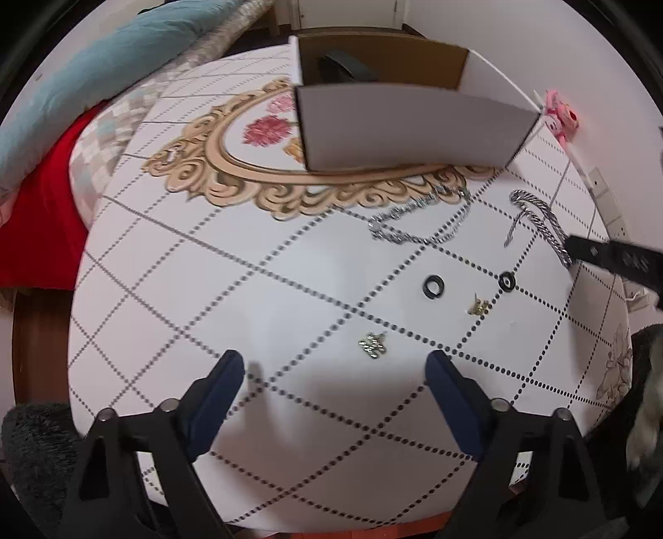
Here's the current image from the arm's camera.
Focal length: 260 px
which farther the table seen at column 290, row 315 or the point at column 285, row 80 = the point at column 285, row 80
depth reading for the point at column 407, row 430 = 114 mm
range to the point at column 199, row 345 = 129 mm
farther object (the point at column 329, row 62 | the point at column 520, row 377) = the point at column 329, row 62
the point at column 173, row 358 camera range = 126 mm
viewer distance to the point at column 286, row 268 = 144 mm
